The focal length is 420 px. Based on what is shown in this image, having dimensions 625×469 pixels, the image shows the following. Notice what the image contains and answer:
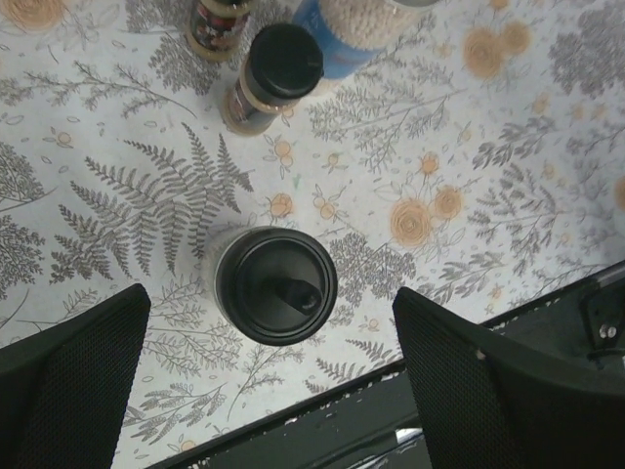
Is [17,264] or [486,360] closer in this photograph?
[486,360]

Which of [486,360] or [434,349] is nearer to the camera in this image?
[486,360]

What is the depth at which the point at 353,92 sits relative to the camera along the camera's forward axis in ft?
1.151

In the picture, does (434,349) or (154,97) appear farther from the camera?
(154,97)

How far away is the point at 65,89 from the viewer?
275 mm

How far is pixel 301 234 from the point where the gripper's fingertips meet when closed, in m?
0.076

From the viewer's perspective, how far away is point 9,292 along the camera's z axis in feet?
0.862

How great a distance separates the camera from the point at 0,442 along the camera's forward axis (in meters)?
0.064

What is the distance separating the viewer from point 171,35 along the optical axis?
0.300 metres

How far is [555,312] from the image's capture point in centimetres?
42.4

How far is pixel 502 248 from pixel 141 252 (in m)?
0.319

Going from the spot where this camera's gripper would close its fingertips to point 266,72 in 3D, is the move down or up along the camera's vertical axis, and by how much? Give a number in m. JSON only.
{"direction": "up", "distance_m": 0.104}

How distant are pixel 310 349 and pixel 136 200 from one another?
17.6 centimetres

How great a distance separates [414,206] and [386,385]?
15.5cm

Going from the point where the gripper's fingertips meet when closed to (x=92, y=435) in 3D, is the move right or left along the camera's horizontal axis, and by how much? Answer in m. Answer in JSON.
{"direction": "left", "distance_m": 0.040}

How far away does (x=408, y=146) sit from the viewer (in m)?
0.369

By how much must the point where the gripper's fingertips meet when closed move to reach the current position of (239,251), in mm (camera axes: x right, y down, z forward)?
(-23, -12, 63)

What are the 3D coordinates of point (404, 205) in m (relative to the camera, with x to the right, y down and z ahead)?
(0.078, -0.025, 0.367)

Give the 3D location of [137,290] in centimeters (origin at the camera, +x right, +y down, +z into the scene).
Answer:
(-5.8, 1.9, 13.4)

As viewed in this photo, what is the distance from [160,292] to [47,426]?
0.227 metres

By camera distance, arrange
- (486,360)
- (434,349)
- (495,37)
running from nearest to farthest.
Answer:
(486,360)
(434,349)
(495,37)

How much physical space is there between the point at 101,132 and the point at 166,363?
172mm

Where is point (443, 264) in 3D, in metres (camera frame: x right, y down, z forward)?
(0.116, 0.026, 0.382)

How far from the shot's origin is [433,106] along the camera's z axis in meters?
0.378

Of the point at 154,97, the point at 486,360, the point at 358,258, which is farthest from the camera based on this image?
the point at 358,258

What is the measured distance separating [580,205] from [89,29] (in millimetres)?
464

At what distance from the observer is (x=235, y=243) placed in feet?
0.724
